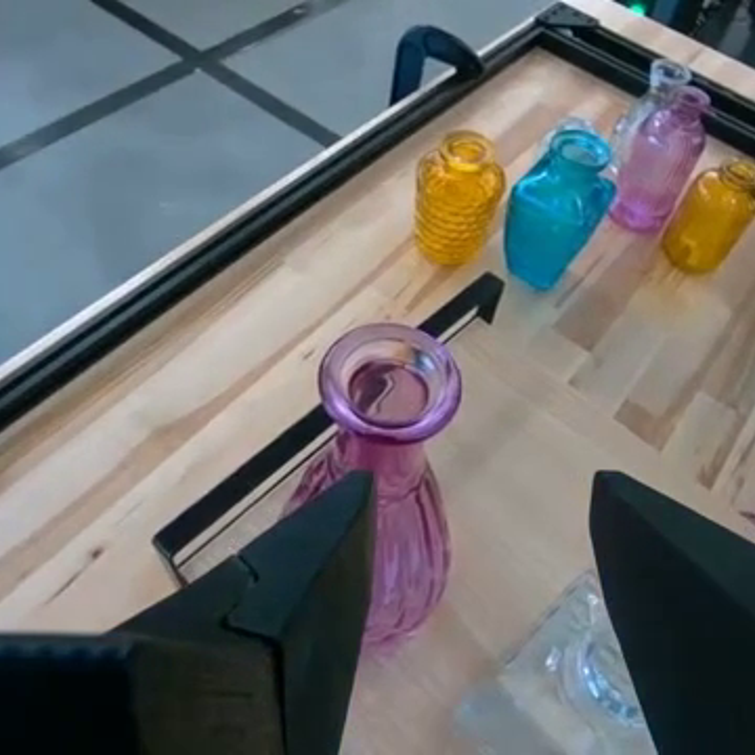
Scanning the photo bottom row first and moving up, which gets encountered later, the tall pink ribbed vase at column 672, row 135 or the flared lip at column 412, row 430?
the tall pink ribbed vase
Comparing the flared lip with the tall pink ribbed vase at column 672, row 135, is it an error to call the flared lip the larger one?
yes
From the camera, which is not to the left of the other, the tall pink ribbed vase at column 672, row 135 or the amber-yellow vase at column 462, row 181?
the tall pink ribbed vase
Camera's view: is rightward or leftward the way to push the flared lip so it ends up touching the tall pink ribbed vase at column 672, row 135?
rightward
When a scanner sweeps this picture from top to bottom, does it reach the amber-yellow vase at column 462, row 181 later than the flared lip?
no
